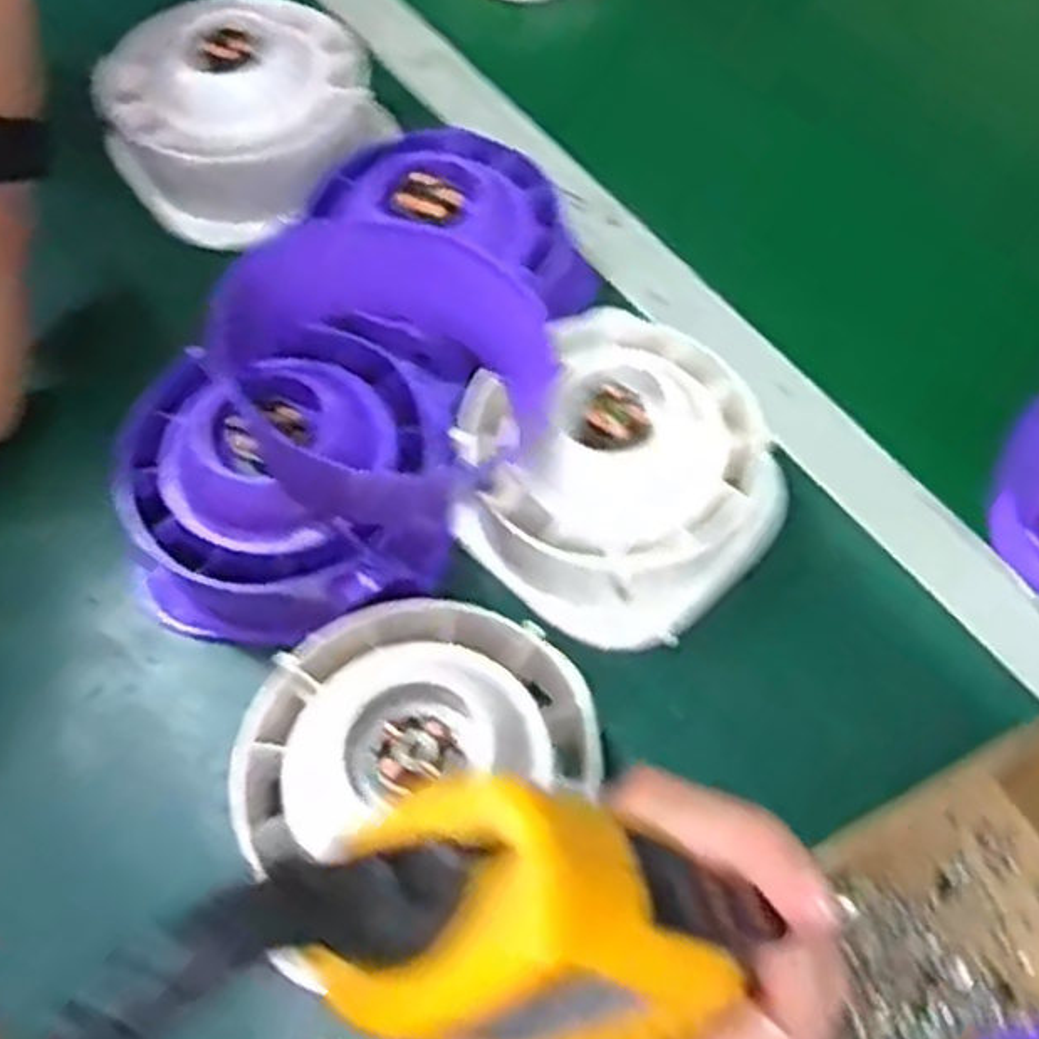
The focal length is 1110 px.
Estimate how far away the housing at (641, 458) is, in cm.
49.4
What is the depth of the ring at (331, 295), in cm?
47.9
